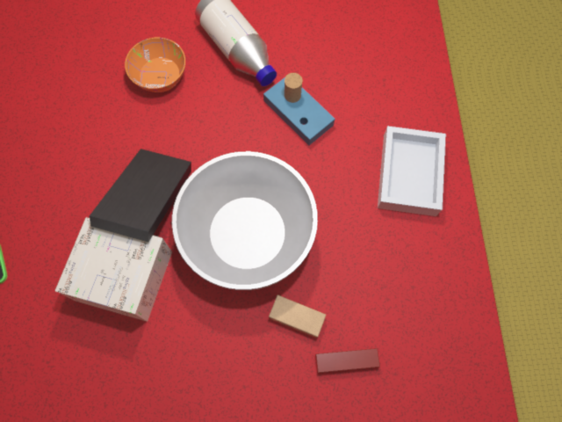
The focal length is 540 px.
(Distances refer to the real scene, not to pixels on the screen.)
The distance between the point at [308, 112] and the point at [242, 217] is 0.185 m.
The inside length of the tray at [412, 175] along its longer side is 0.101 m.
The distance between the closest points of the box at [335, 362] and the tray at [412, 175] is 0.195 m.
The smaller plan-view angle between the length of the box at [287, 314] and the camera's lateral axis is 22°.
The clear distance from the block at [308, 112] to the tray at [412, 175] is 0.076 m.
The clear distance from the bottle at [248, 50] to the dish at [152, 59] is 0.051 m.
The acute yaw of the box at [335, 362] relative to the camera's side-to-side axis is 5°.
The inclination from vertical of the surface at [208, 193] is 37°.
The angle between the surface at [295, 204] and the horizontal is 55°.
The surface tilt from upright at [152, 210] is 61°.
